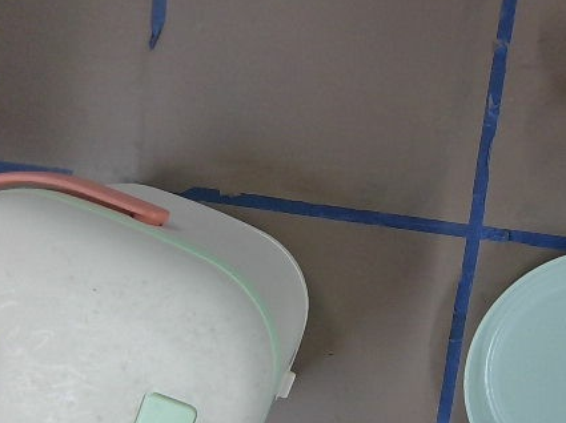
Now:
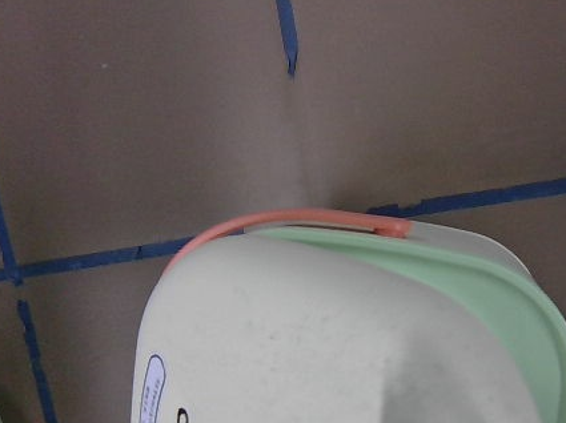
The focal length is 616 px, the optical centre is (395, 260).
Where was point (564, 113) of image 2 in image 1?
[380, 156]
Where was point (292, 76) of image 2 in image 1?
[152, 47]
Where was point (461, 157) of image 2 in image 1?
[284, 166]
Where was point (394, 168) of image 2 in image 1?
[224, 158]
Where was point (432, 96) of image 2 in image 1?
[272, 106]
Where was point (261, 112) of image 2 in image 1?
[115, 71]
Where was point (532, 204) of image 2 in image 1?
[334, 224]
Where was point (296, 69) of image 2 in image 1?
[157, 42]
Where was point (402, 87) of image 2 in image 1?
[249, 89]
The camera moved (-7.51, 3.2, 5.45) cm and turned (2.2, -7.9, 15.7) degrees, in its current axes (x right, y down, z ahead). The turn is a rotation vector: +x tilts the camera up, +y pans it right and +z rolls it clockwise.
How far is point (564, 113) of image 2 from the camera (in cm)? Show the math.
In image 1: (380, 156)
Lens distortion: small
Without the rotation = (380, 156) rotated by (-2.2, 7.9, -15.7) degrees = (440, 176)
Parallax in x = 440 - 564 = -124 px
Pixels from centre = 440 - 395 = 45 px
Depth = (focal length * move right - pixels from centre * move ahead) / parallax = (616 * (-7.51) - 45 * 5.45) / (-124) = (-4626.16 - 245.25) / (-124) = -4871.41 / (-124) = 39.3 cm
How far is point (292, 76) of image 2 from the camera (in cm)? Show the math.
In image 1: (152, 47)
Lens distortion: small
Without the rotation = (152, 47) rotated by (-2.2, 7.9, -15.7) degrees = (205, 140)
Parallax in x = 205 - 292 = -87 px
Pixels from centre = 205 - 395 = -190 px
Depth = (focal length * move right - pixels from centre * move ahead) / parallax = (616 * (-7.51) - (-190) * 5.45) / (-87) = (-4626.16 - (-1035.5)) / (-87) = -3590.66 / (-87) = 41.3 cm
